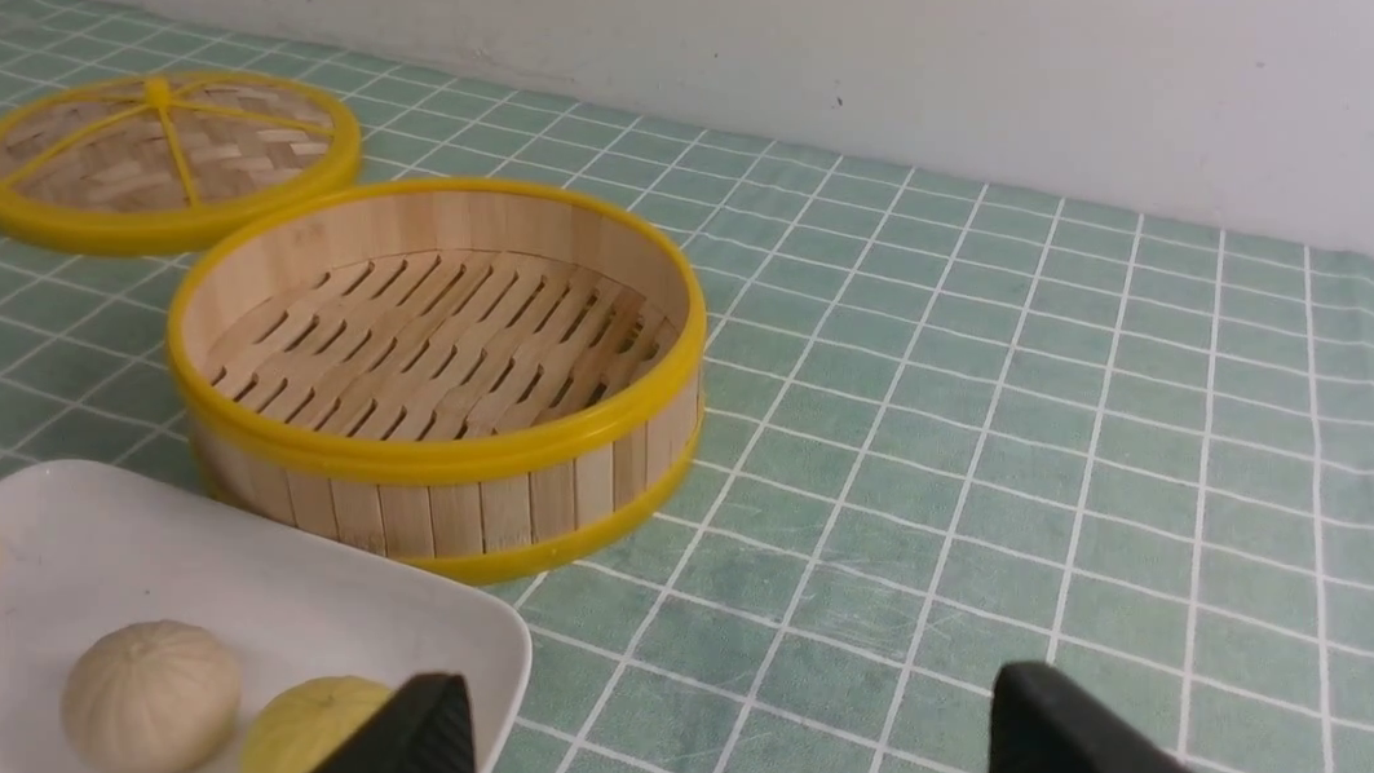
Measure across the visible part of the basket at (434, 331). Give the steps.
True span ≈ 20.3 cm
Opposite edges: (176, 381), (698, 381)
Apparent span = 698 - 176 = 522 px
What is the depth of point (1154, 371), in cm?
59.8
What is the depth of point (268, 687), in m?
0.407
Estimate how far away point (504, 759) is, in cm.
39.4
